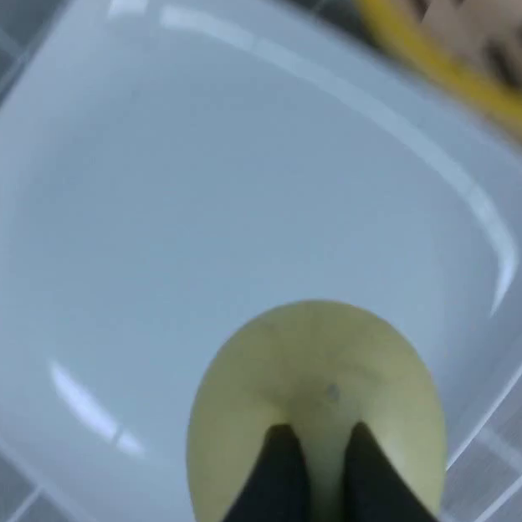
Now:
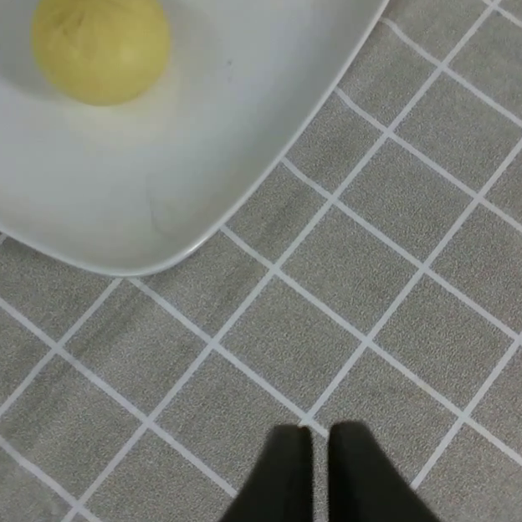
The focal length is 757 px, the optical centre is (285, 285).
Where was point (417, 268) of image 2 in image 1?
out of view
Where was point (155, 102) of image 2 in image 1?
hidden
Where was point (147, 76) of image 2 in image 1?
hidden
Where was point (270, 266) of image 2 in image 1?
out of view
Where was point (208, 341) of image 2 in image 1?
out of view
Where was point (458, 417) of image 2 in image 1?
out of view
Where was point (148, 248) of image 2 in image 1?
out of view
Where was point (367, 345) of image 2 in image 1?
out of view
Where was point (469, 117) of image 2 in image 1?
out of view
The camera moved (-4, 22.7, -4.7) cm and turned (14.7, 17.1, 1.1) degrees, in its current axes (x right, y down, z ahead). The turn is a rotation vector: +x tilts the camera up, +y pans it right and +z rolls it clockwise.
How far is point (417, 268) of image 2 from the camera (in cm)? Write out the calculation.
Same point in image 1: out of view, so can't triangulate
Estimated depth ≈ 32.2 cm
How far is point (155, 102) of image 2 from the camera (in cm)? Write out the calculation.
Same point in image 1: hidden, so can't triangulate
Estimated depth ≈ 32.9 cm
